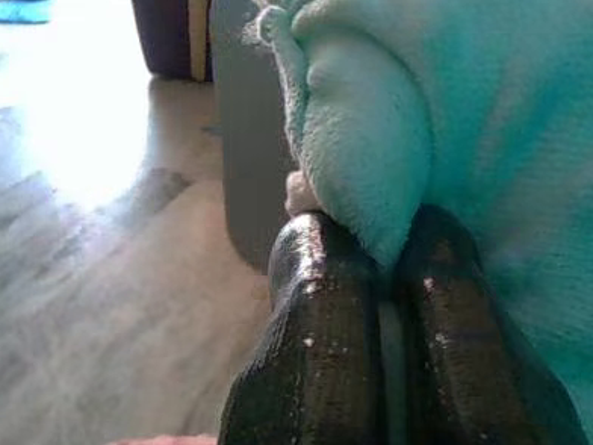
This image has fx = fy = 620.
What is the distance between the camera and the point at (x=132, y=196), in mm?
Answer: approx. 1327 millimetres
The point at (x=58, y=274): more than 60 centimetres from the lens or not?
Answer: yes
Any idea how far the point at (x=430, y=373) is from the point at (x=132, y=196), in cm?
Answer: approx. 131.5 centimetres
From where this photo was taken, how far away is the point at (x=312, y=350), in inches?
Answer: approx. 2.5 inches
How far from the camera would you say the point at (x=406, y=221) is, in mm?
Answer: approx. 88 millimetres
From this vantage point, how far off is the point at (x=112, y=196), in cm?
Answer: approx. 131.9 centimetres
